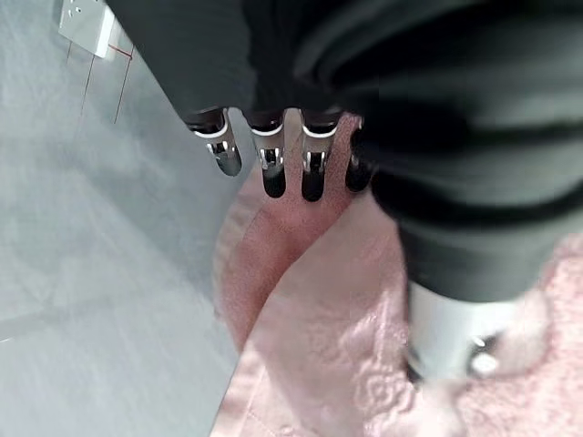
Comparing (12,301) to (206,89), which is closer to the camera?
(206,89)

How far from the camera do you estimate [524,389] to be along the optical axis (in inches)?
5.13

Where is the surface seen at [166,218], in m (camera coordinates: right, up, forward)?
(-0.131, 0.017, 0.285)

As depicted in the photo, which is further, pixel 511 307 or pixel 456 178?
pixel 511 307

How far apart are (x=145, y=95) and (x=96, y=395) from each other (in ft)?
1.291

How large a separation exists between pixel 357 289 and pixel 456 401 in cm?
6.5

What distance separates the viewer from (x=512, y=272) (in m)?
0.063

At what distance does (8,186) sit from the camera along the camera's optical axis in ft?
1.330

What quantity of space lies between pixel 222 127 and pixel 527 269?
113 mm

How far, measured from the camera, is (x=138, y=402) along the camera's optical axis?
0.348 meters

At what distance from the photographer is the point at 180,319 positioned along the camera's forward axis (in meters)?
0.297

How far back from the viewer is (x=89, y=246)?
13.48 inches

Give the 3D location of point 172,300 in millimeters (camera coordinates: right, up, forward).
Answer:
(-130, -68, 299)

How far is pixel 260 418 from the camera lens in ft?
0.571

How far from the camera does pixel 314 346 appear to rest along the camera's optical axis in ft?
0.495

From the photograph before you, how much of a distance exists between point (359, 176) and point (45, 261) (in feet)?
1.494

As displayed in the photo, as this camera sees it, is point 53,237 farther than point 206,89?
Yes

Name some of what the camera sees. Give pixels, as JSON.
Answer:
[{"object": "pink towel", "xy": [337, 329]}]
